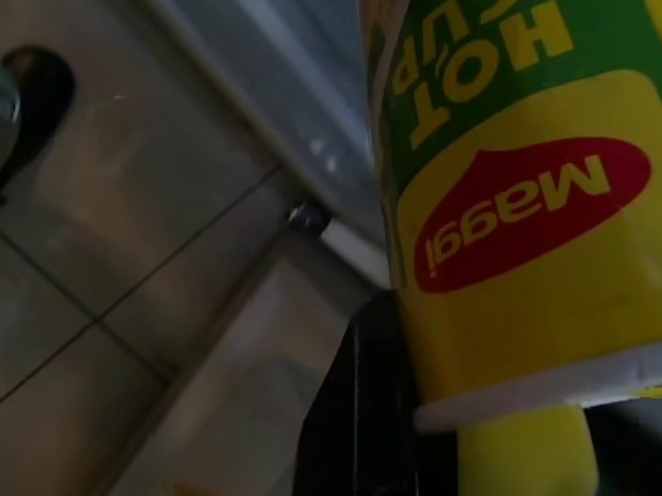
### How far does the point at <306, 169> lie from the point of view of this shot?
55.7 centimeters.

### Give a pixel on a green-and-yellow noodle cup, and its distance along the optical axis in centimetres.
<577, 128>, 6.5 centimeters

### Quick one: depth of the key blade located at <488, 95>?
Not in view.

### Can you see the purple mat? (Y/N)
N.

